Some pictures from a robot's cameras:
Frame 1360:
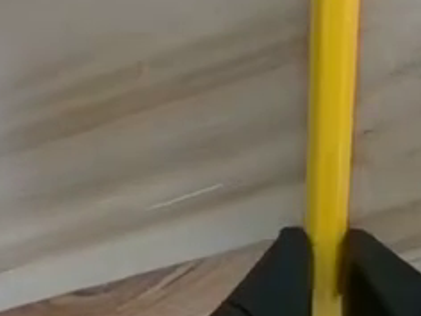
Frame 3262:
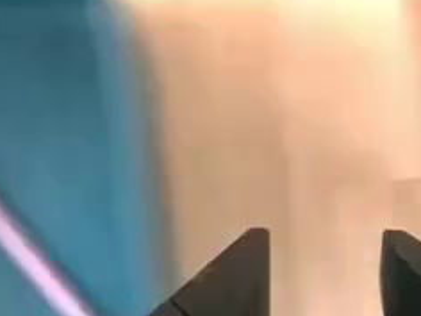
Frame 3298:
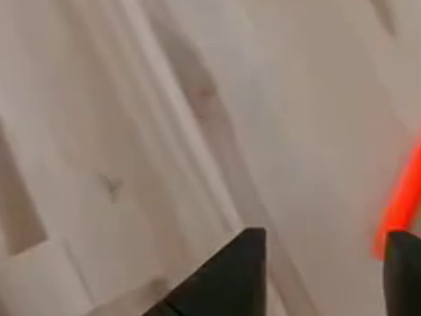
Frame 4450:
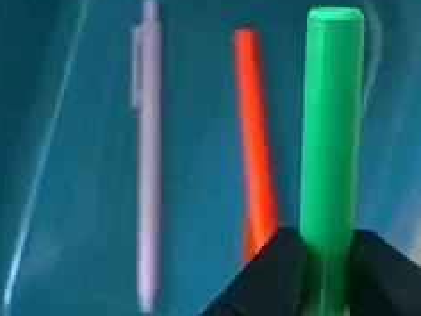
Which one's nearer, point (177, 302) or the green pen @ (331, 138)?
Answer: The green pen @ (331, 138).
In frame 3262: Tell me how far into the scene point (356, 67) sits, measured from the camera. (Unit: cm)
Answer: 27.4 cm.
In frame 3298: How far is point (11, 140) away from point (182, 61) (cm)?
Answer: 9.3 cm.
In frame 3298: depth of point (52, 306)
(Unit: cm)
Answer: 28.6 cm.
